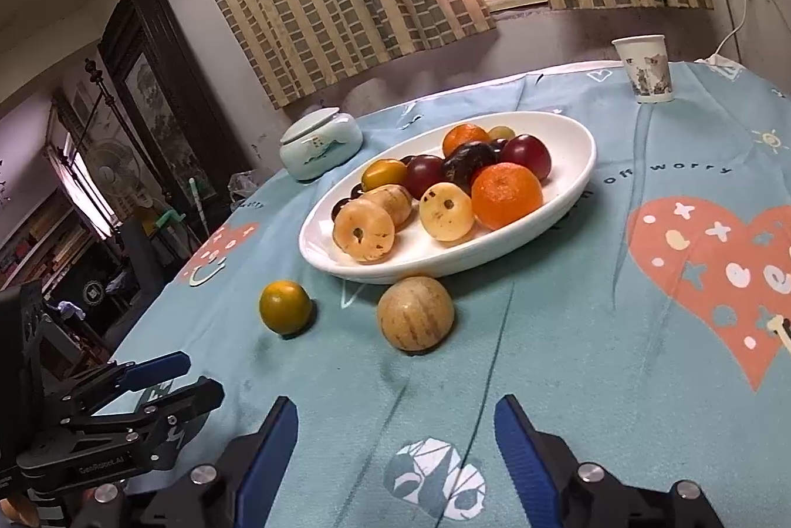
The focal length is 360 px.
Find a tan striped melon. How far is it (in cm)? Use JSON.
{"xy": [415, 313], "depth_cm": 18.0}
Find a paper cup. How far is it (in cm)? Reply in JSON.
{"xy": [645, 67], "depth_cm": 26.9}
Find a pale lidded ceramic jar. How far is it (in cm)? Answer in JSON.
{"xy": [320, 141], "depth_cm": 48.5}
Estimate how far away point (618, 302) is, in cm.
15.7
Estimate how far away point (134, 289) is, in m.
2.83
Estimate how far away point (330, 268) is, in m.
0.23
